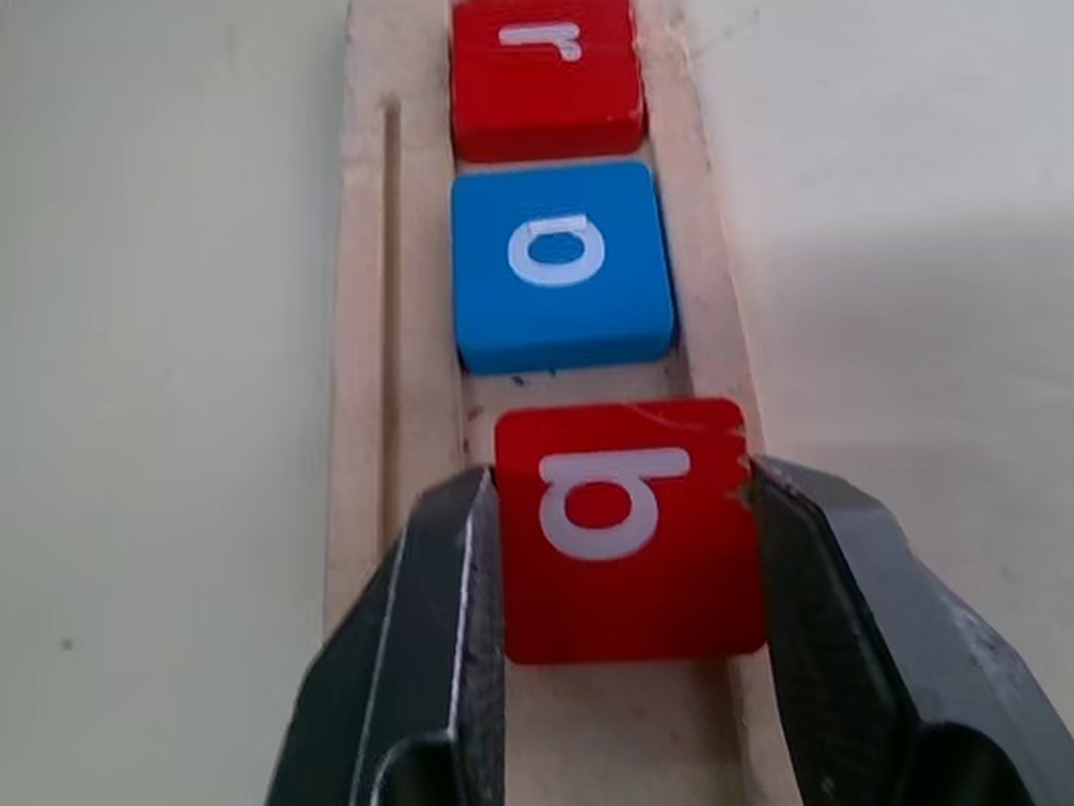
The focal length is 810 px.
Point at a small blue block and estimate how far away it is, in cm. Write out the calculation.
Position in the image: (560, 255)
Endpoints: (455, 276), (665, 258)
Span in the image = sqrt((665 - 455)^2 + (276 - 258)^2) = 211 px
True span: about 3.1 cm
Depth = focal length * true span / span in the image = 810 * 3.1 / 211 = 11.9 cm
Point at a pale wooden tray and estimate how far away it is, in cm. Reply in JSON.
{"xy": [655, 804], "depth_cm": 9.4}
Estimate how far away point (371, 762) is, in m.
0.06
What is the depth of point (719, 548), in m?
0.09
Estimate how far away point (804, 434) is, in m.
0.12
